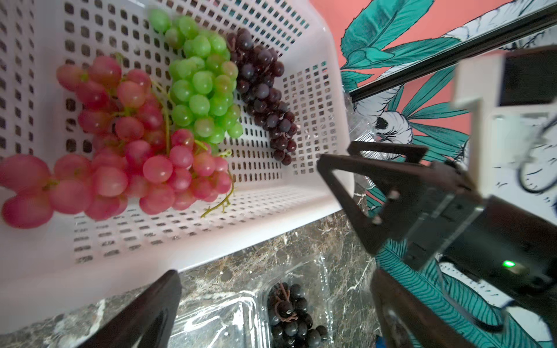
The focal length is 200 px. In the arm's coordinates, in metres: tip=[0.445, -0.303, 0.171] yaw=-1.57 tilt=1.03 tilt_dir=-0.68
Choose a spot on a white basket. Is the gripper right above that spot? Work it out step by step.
White basket: at (76, 261)
Going straight down, the gripper lands at: (165, 252)
Offset right in the picture ≈ -0.069 m
Offset up in the picture ≈ 0.009 m (measured in the arm's xy plane; from this camera angle, the point appears below the landing spot)
Picture right, in the arm's axes = (cos(yaw), sin(yaw)) = (cos(-1.57), sin(-1.57)) = (0.001, -1.000)
Picture up, in the arm's axes = (-sin(yaw), cos(yaw)) = (1.000, 0.001)
Move = offset right × picture right + offset up × picture up = -0.069 × (0.001, -1.000) + 0.009 × (1.000, 0.001) = (0.009, 0.069) m
Goal = tip + move = (0.445, -0.303) + (0.009, 0.069) = (0.454, -0.234) m
Length of the move = √(0.009² + 0.069²) = 0.070 m
Lined up (within 0.02 m)? 0.070 ≥ 0.02, so no
